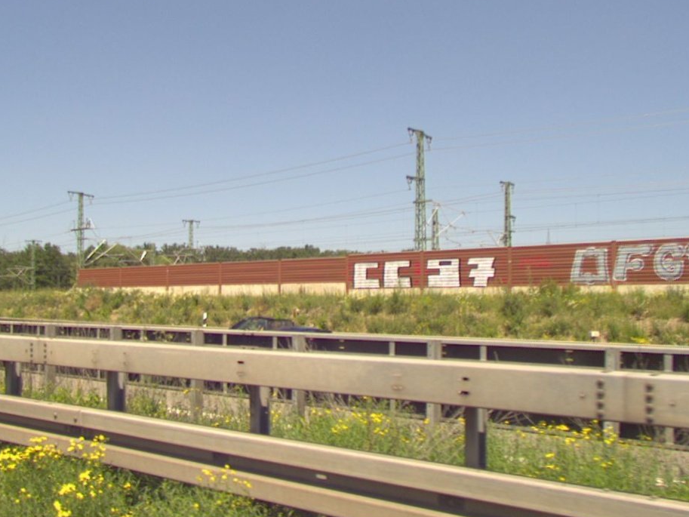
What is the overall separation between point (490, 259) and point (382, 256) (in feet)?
21.3

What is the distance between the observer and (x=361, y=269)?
147ft

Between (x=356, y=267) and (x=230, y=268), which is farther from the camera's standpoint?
(x=230, y=268)

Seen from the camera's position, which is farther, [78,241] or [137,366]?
[78,241]

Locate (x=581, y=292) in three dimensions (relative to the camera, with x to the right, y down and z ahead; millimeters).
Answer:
(11130, 1615, 37445)

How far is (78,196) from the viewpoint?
250 ft

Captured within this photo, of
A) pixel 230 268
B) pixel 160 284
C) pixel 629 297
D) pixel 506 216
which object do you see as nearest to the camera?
pixel 629 297

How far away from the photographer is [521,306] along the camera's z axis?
36817 mm

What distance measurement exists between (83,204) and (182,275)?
97.7 ft

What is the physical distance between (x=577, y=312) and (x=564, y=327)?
1904 mm

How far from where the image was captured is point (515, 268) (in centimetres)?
3954

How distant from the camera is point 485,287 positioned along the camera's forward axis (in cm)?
4033

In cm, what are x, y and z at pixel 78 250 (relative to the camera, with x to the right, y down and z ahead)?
(-2781, -80, 7613)

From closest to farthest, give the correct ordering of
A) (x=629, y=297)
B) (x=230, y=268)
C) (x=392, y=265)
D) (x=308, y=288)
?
1. (x=629, y=297)
2. (x=392, y=265)
3. (x=308, y=288)
4. (x=230, y=268)

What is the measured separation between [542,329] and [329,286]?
1516 centimetres

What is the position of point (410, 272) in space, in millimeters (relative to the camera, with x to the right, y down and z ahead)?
(3595, 736, 42817)

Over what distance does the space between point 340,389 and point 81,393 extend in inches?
191

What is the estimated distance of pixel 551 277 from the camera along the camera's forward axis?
3844 cm

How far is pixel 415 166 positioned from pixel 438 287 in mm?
14072

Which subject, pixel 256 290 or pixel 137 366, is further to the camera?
pixel 256 290

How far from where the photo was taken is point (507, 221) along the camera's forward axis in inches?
2973

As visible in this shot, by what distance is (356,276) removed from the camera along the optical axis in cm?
4489

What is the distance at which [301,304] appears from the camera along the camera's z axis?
145ft
